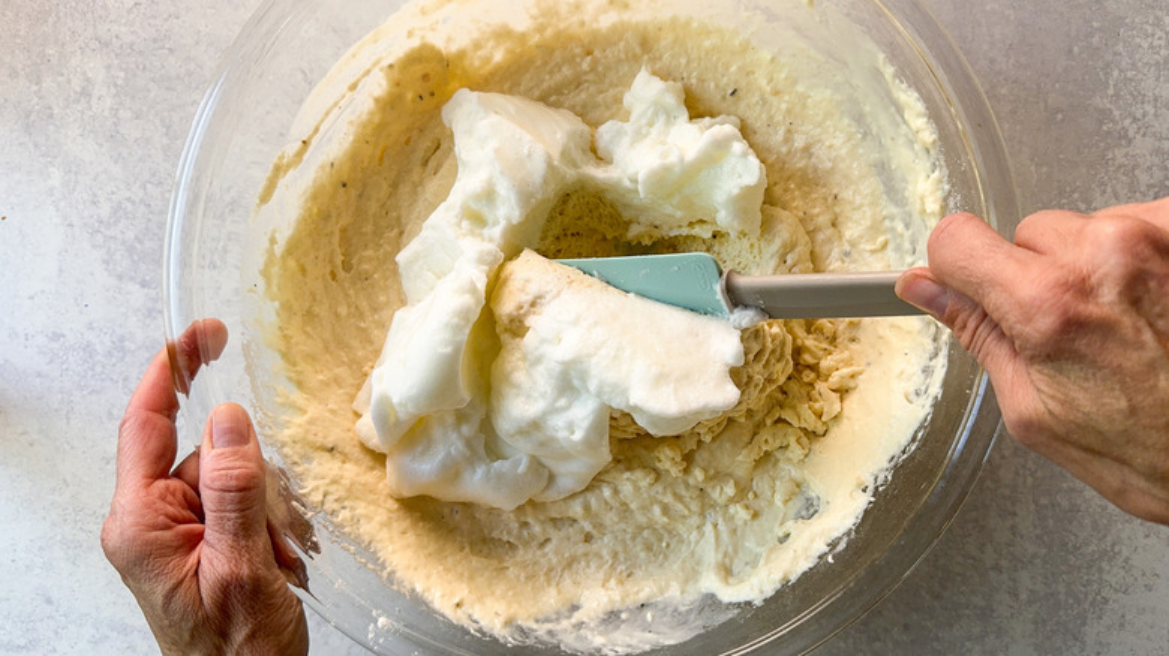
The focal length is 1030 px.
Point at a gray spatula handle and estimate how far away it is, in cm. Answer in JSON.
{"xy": [819, 295], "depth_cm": 41.1}
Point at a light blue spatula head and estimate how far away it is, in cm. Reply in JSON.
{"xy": [663, 279], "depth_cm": 46.5}
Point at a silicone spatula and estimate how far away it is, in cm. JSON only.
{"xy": [747, 289], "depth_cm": 43.8}
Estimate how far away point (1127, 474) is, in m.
0.361
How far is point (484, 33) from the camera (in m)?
0.525
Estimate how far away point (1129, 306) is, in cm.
34.0
